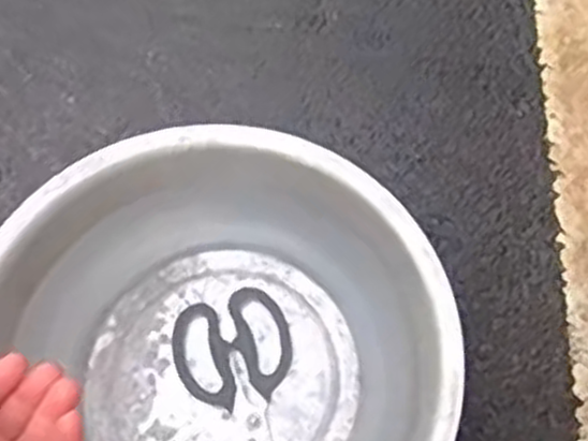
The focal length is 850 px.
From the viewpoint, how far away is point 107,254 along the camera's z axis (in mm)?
705

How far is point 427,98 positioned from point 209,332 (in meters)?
0.296

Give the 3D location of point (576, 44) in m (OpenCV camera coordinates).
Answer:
(0.271, -0.169, 0.791)

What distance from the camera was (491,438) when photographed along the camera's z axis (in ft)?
2.227

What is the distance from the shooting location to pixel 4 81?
828mm

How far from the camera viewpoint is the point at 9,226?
2.144 feet

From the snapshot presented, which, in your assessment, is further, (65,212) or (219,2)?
(219,2)

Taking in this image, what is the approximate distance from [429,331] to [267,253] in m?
0.170

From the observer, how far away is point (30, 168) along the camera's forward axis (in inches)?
31.34

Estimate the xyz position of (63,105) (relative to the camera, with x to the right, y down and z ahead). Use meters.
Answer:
(-0.212, -0.107, 0.816)

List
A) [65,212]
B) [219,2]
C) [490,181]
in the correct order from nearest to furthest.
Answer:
[65,212], [490,181], [219,2]

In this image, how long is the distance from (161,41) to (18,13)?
0.144m

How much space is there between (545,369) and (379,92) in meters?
0.294

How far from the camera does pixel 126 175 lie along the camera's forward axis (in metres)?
0.671

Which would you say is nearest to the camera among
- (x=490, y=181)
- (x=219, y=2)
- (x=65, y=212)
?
(x=65, y=212)

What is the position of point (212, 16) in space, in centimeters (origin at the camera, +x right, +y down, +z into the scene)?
(-7.7, -19.9, 83.8)

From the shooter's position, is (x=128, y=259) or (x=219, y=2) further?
(x=219, y=2)

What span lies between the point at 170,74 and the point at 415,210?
0.267 meters

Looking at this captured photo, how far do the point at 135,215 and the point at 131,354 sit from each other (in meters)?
0.114

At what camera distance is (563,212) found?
0.738 m

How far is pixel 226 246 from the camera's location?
28.49 inches

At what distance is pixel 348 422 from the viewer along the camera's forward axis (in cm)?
67.5
